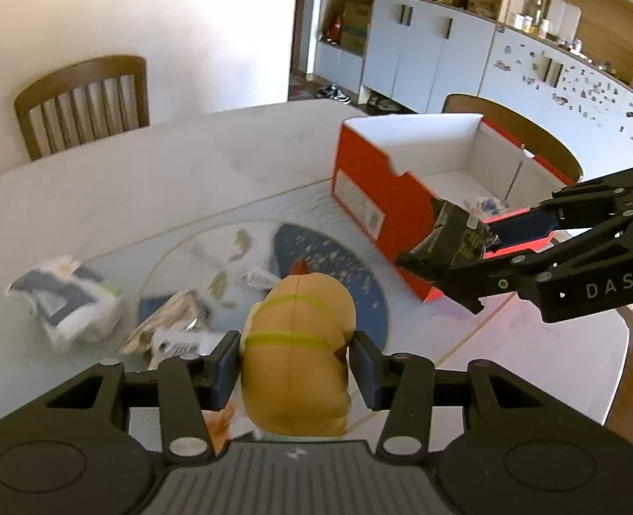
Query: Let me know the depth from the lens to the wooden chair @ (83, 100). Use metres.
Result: 0.91 metres.
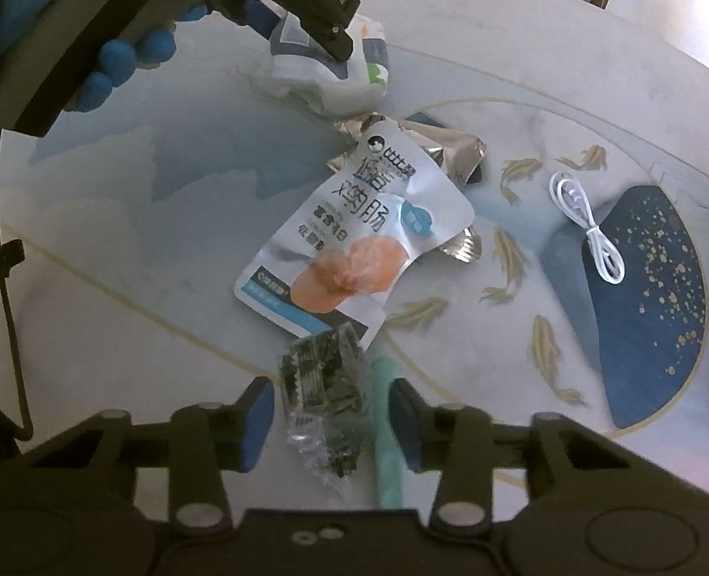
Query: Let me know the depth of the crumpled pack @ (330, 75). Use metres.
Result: 0.26 metres.
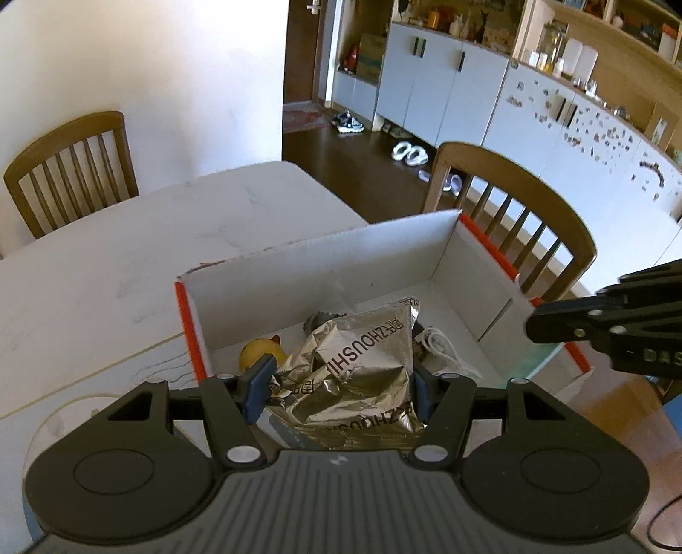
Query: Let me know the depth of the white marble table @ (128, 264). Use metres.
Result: 0.35 metres.
